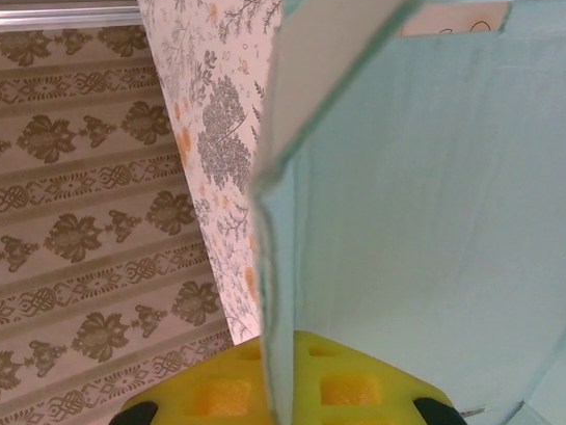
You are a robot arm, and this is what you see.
1. From the camera, how far is the spot at pixel 49,138? Answer in inches. Just the number.
21.7
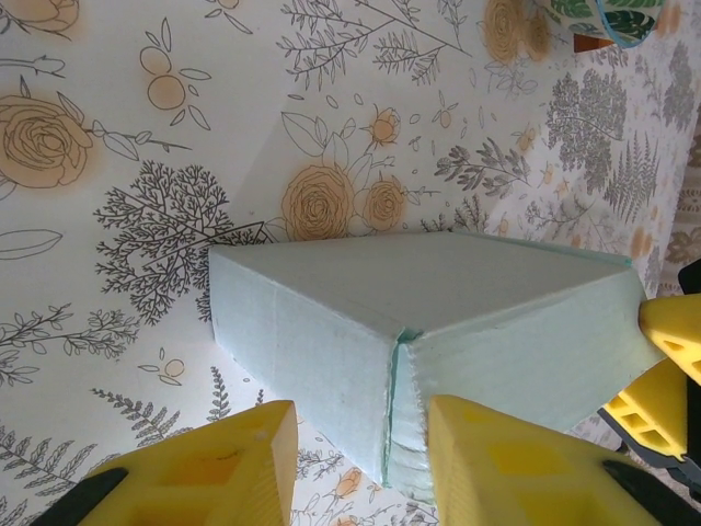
2. From the camera, how far is the spot at pixel 346,444? Answer in inches. Just the number.
4.5
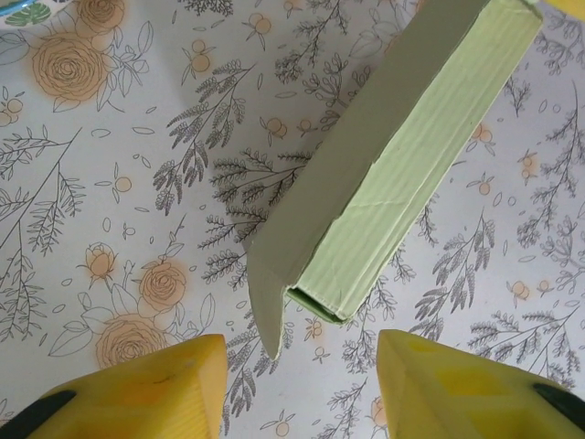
3. From the camera, how far is the spot at pixel 382,275? Answer in inches. Just the number.
9.2
